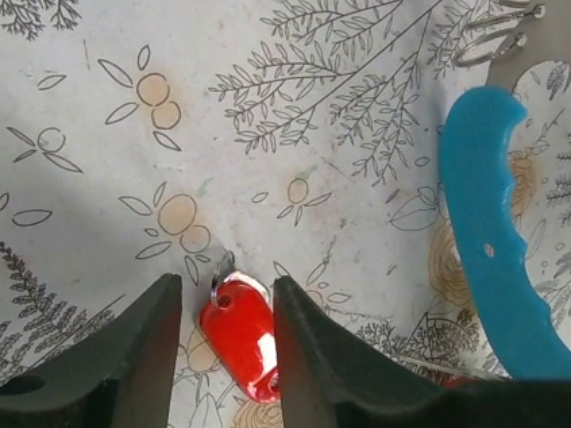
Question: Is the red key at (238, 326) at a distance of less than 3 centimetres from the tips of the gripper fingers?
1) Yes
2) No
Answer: 1

